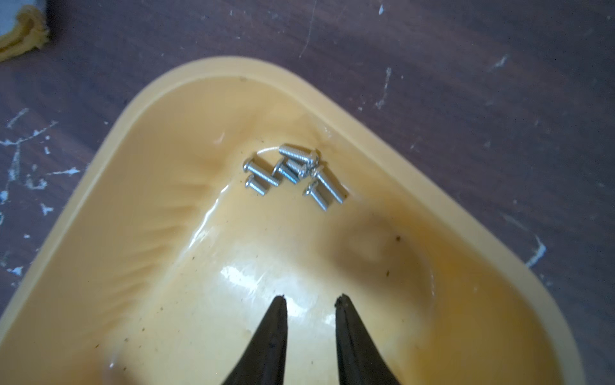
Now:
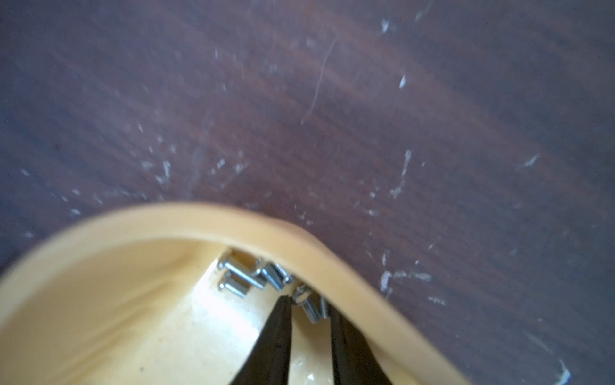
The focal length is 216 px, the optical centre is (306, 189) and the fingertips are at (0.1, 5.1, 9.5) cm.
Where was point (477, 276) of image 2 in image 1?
[455, 168]
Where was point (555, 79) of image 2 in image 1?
out of view
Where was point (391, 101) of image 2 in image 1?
[372, 28]
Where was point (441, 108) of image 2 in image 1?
[415, 26]
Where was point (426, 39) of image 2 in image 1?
out of view
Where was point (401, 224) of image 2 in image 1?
[385, 130]
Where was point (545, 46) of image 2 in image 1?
out of view
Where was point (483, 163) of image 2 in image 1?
[456, 69]
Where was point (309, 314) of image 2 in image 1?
[319, 201]
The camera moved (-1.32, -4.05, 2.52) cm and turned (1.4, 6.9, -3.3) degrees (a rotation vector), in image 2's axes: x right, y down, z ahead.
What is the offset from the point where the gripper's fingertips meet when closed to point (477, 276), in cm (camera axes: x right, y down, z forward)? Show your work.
Match in image 1: (455, 168)
Lens distortion: small
With the camera's turn undone = (455, 168) rotated by (-1.4, -6.9, 3.3) degrees = (420, 182)
Parallax in y = 182 - 276 = -94 px
Pixels from centre = 182 - 189 = -7 px
Depth = (focal length * move down - pixels from centre * move ahead) / parallax = (216 * (-4.05) - (-7) * 2.52) / (-94) = (-874.8 - (-17.64)) / (-94) = -857.16 / (-94) = 9.1 cm
Right of the camera ≈ 7.2 cm
Down from the camera ≈ 3.5 cm
From the fingertips = (right, down, depth) - fingertips = (7.2, 3.5, 9.1) - (0.1, 5.1, 9.5) = (7.1, -1.6, -0.4) cm
Would closing now pinch that exact spot? no
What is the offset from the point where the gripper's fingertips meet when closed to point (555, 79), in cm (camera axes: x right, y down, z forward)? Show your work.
Match in image 1: out of view, so can't triangulate
Estimated depth ≈ 9.7 cm
Right of the camera ≈ 11.2 cm
Down from the camera ≈ -4.6 cm
From the fingertips = (right, down, depth) - fingertips = (11.2, -4.6, 9.7) - (0.1, 5.1, 9.5) = (11.1, -9.7, 0.2) cm
Would closing now pinch that exact spot? no
